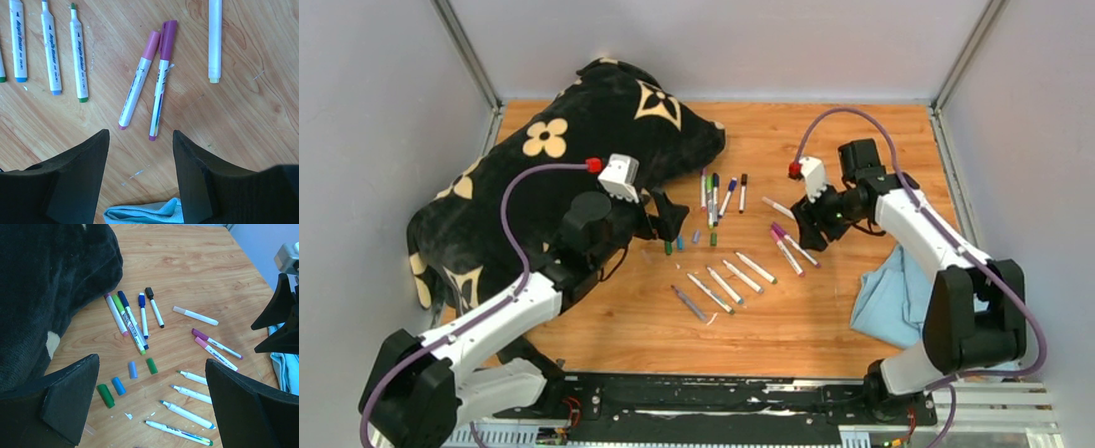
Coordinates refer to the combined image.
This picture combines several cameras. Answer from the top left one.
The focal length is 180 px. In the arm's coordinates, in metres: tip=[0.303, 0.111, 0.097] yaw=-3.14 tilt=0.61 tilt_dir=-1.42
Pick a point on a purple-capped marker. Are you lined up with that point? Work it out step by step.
Purple-capped marker: pixel (167, 33)
Where the gripper would land, going straight down: (149, 109)
Gap right in the picture ≈ 0.020 m
Gap up in the picture ≈ 0.087 m
Picture right, in the arm's axes = (cos(yaw), sin(yaw)) = (cos(-3.14), sin(-3.14)) = (-1.000, -0.002)
Picture up, in the arm's axes = (-sin(yaw), cos(yaw)) = (0.002, -1.000)
Move = gap right × picture right + gap up × picture up = 0.020 × (-1.000, -0.002) + 0.087 × (0.002, -1.000) = (-0.020, -0.087) m
New position = tip + move = (0.303, 0.111) + (-0.020, -0.087) = (0.283, 0.024) m
Distance to move = √((-0.020)² + (-0.087)²) = 0.089 m
Lined up (within 0.02 m)? 0.089 ≥ 0.02, so no
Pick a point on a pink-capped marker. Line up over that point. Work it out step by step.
Pink-capped marker: pixel (151, 44)
Where the gripper would land, going straight down: (149, 109)
Gap right in the picture ≈ 0.002 m
Gap up in the picture ≈ 0.076 m
Picture right, in the arm's axes = (cos(yaw), sin(yaw)) = (cos(-3.14), sin(-3.14)) = (-1.000, -0.002)
Picture up, in the arm's axes = (-sin(yaw), cos(yaw)) = (0.002, -1.000)
Move = gap right × picture right + gap up × picture up = 0.002 × (-1.000, -0.002) + 0.076 × (0.002, -1.000) = (-0.002, -0.076) m
New position = tip + move = (0.303, 0.111) + (-0.002, -0.076) = (0.301, 0.035) m
Distance to move = √((-0.002)² + (-0.076)²) = 0.076 m
Already lined up (within 0.02 m)? 0.076 ≥ 0.02, so no
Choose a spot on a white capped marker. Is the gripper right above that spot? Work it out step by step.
White capped marker: pixel (214, 41)
Where the gripper would land, going straight down: (149, 109)
Gap right in the picture ≈ 0.068 m
Gap up in the picture ≈ 0.079 m
Picture right, in the arm's axes = (cos(yaw), sin(yaw)) = (cos(-3.14), sin(-3.14)) = (-1.000, -0.002)
Picture up, in the arm's axes = (-sin(yaw), cos(yaw)) = (0.002, -1.000)
Move = gap right × picture right + gap up × picture up = 0.068 × (-1.000, -0.002) + 0.079 × (0.002, -1.000) = (-0.068, -0.079) m
New position = tip + move = (0.303, 0.111) + (-0.068, -0.079) = (0.235, 0.032) m
Distance to move = √((-0.068)² + (-0.079)²) = 0.104 m
Lined up (within 0.02 m)? 0.104 ≥ 0.02, so no
